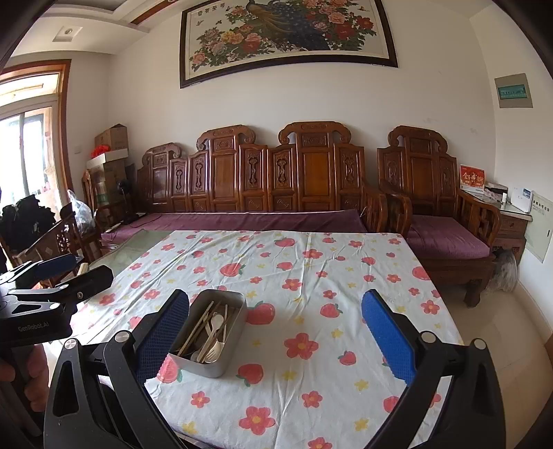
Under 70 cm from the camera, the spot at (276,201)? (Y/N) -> N
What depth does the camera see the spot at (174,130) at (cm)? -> The range from the camera to the spot at (174,130) is 162.2 cm.
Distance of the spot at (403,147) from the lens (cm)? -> The camera sees the spot at (403,147) at a depth of 123.9 cm.
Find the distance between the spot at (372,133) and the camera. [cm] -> From the viewpoint of this photo, the spot at (372,133) is 130.6 cm away.
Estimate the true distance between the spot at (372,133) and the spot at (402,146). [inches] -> Between the spot at (372,133) and the spot at (402,146), the distance is 9.8 in.
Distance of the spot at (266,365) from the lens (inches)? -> The distance from the camera to the spot at (266,365) is 13.8 in.
